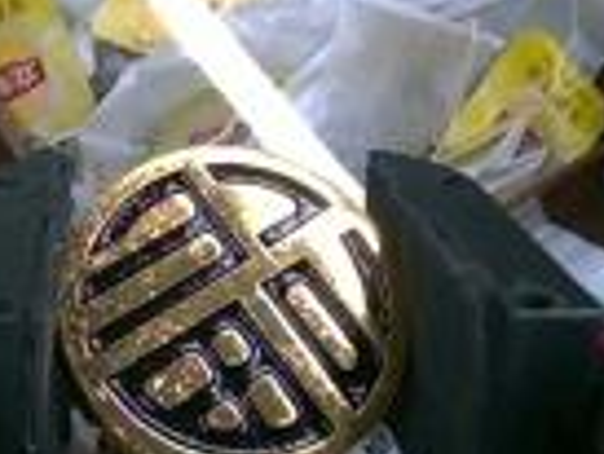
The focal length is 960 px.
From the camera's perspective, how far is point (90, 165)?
146mm

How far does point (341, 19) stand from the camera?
0.16 m

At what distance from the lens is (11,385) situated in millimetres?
67

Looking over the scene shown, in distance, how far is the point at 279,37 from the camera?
15.3 centimetres

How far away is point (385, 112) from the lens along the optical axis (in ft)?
0.55

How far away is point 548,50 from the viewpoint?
0.631 ft

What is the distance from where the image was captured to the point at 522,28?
191mm

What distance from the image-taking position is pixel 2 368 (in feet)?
0.22

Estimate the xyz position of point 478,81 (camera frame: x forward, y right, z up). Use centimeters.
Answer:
(18.3, 3.2, 2.7)

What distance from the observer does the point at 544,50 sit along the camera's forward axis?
0.19 m
